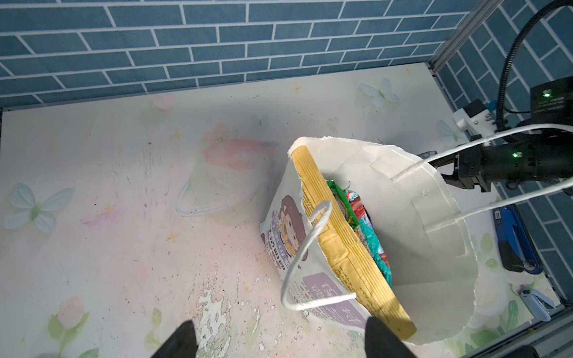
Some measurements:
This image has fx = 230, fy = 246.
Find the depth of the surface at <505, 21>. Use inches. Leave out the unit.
25.4
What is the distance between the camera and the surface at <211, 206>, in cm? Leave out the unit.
48.2
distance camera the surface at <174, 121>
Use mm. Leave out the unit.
543
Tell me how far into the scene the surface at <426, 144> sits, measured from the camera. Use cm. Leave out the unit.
66.2
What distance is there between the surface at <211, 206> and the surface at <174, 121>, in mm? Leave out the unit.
218
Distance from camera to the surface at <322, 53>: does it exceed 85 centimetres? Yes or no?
No.
